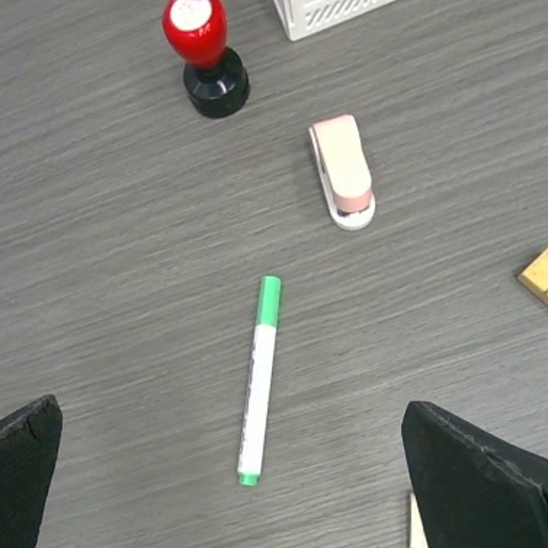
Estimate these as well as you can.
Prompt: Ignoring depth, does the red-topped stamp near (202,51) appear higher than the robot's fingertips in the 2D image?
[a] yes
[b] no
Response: [a] yes

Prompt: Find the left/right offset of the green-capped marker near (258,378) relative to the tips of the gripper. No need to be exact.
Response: Right: 0.01 m.

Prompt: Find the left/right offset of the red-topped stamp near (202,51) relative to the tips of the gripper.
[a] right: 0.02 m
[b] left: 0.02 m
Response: [b] left: 0.02 m

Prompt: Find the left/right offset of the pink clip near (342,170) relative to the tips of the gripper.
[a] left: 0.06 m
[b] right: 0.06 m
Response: [b] right: 0.06 m

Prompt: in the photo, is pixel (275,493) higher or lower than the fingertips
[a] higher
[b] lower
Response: [b] lower

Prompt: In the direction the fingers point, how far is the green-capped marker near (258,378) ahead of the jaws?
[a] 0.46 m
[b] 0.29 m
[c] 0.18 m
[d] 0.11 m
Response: [d] 0.11 m

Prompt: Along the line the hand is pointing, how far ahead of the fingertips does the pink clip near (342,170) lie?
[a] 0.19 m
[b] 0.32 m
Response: [a] 0.19 m

